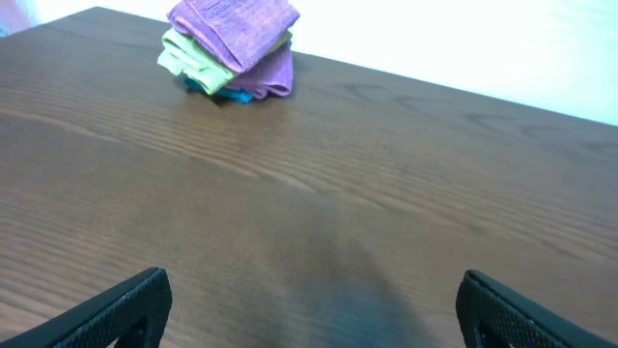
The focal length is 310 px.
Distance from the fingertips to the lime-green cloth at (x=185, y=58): 357 mm.
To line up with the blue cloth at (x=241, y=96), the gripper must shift left.
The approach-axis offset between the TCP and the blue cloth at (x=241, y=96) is 356 mm.
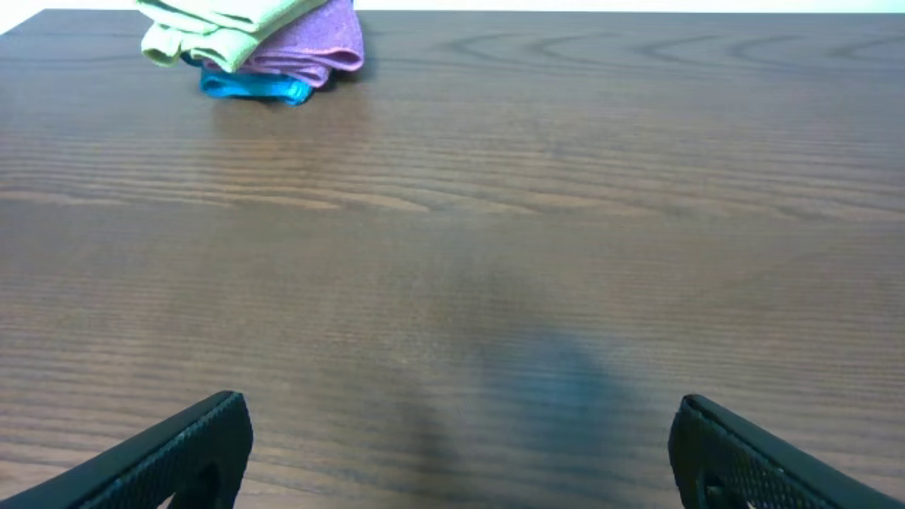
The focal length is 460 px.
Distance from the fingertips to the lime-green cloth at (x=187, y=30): 369 mm.
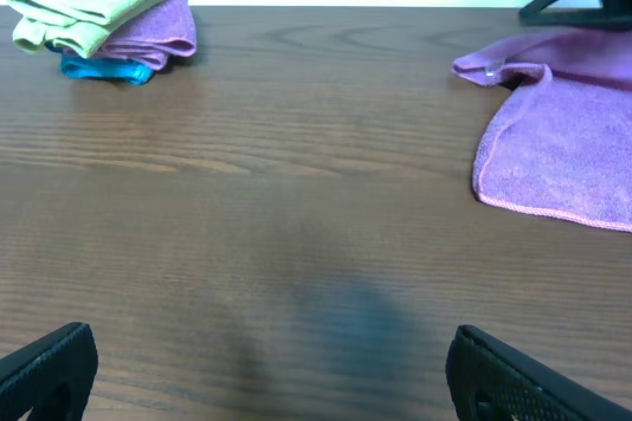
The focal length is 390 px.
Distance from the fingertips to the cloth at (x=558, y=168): 329 mm.
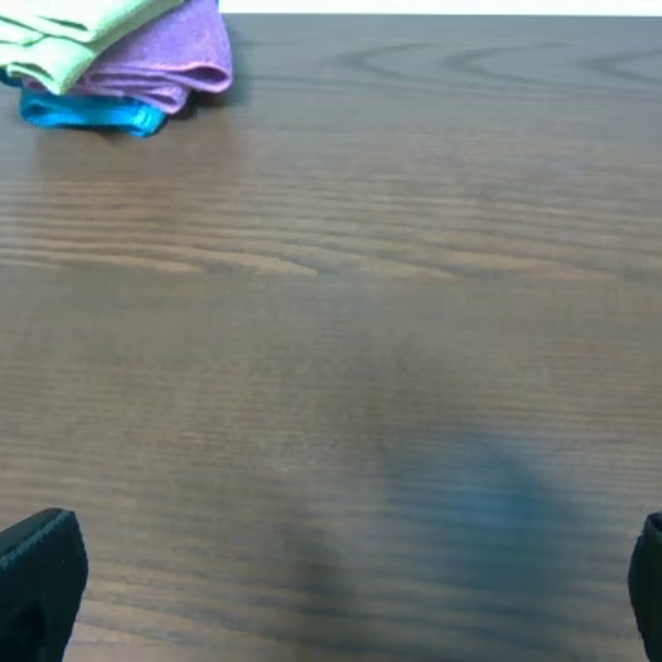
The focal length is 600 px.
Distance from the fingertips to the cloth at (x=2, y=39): 369 mm.
